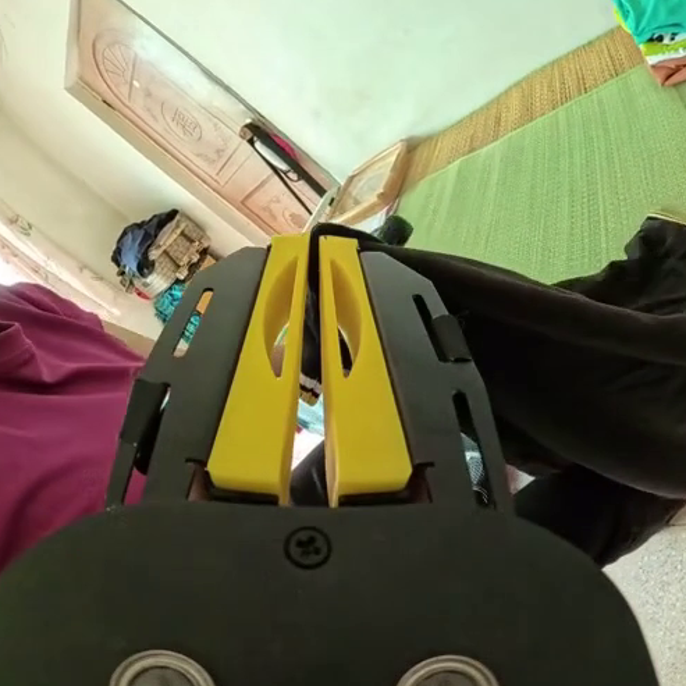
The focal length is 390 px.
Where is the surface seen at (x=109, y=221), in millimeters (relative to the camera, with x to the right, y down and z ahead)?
(-2162, -1030, 3038)

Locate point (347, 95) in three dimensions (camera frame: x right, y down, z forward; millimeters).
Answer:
(31, -922, 1261)

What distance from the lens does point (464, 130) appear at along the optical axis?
1.12 metres

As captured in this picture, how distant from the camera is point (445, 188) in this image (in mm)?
1033

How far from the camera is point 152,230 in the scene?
2.44 m

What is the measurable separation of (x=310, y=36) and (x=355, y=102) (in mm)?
305

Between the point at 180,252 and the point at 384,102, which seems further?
the point at 180,252

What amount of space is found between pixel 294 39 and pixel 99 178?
2570 mm

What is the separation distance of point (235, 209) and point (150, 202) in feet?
2.79

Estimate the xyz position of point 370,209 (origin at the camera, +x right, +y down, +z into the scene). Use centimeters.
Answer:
(10.1, -45.1, 127.2)

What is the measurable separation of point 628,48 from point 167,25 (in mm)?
1745

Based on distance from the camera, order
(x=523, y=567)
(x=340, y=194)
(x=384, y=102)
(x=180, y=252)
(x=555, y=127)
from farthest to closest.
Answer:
(x=180, y=252) > (x=340, y=194) > (x=384, y=102) > (x=555, y=127) > (x=523, y=567)

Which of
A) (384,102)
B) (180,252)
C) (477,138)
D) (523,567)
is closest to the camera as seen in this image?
(523,567)

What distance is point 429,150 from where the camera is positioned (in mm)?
1245

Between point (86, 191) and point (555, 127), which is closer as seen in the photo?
point (555, 127)

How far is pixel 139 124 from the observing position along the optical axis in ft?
6.56

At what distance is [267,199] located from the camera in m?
2.19

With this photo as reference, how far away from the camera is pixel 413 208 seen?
1135 millimetres

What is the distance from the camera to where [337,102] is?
1307 millimetres

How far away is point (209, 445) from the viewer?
0.219ft

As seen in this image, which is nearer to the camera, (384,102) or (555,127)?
(555,127)

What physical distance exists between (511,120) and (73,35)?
2320 mm

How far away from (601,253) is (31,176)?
400.1cm
